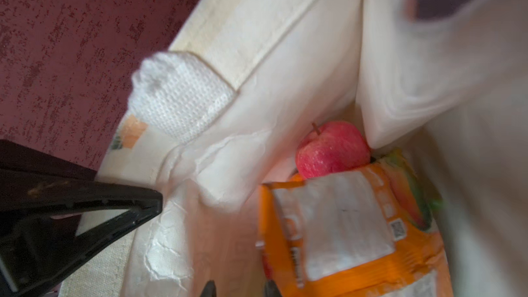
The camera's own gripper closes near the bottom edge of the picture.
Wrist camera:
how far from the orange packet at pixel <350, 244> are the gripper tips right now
The orange packet at pixel <350, 244> is 0.081 metres away.

